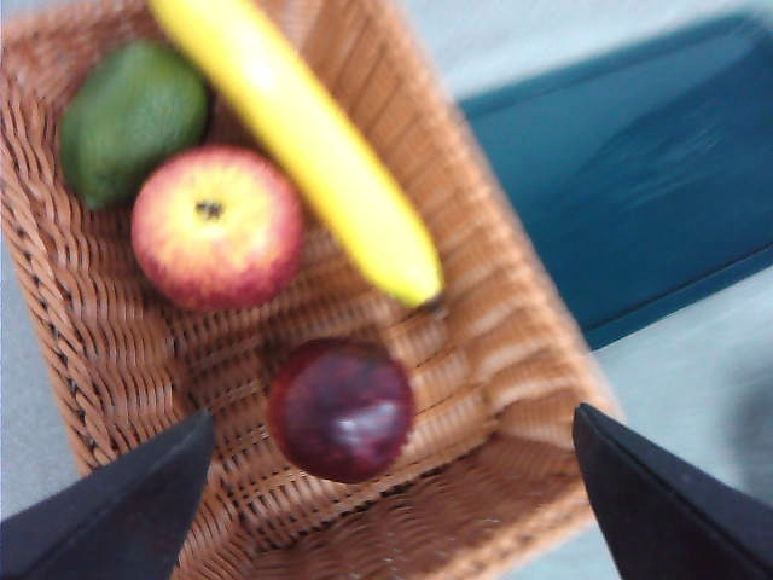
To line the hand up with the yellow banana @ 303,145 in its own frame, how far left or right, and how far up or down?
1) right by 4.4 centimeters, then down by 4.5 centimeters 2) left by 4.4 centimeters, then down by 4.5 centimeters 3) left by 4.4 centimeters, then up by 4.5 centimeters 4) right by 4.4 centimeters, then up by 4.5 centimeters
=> 3) left by 4.4 centimeters, then up by 4.5 centimeters
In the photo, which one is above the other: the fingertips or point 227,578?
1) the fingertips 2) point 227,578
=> 1) the fingertips
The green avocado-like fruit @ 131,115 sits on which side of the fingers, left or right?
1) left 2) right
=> 1) left
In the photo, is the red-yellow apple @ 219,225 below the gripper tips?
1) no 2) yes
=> 1) no
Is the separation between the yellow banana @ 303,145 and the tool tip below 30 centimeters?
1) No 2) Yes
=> 2) Yes
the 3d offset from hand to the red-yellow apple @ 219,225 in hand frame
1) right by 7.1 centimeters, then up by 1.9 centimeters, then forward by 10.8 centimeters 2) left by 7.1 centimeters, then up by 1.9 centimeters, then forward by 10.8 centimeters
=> 2) left by 7.1 centimeters, then up by 1.9 centimeters, then forward by 10.8 centimeters
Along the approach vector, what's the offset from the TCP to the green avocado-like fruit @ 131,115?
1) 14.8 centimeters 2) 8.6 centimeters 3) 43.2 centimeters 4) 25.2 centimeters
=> 1) 14.8 centimeters
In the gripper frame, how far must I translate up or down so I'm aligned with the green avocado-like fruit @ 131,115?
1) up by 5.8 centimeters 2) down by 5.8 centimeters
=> 1) up by 5.8 centimeters
